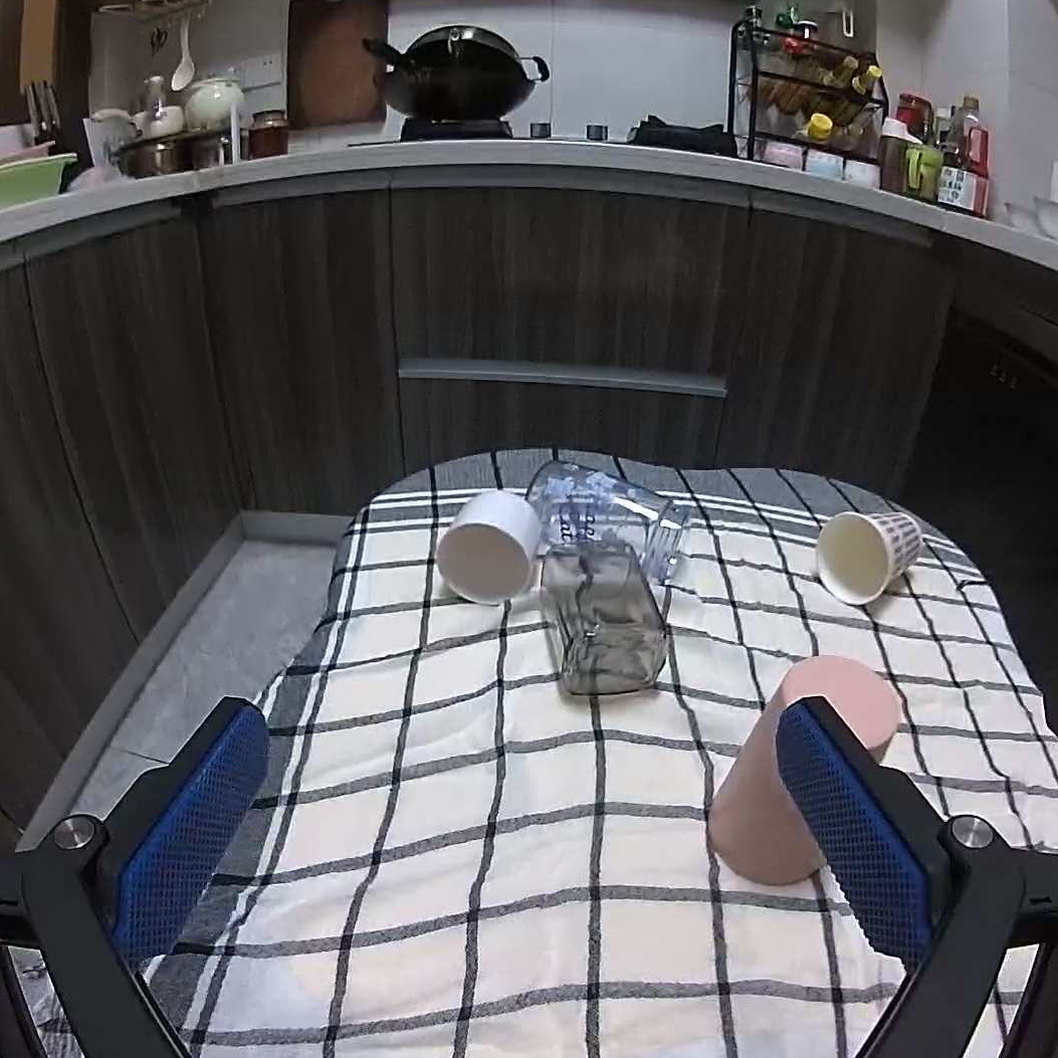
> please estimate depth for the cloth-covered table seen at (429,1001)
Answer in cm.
roughly 21.4 cm
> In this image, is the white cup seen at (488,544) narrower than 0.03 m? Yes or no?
no
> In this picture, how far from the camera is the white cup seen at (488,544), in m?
roughly 0.431 m
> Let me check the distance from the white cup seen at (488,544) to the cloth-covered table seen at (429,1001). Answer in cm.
roughly 29.6 cm
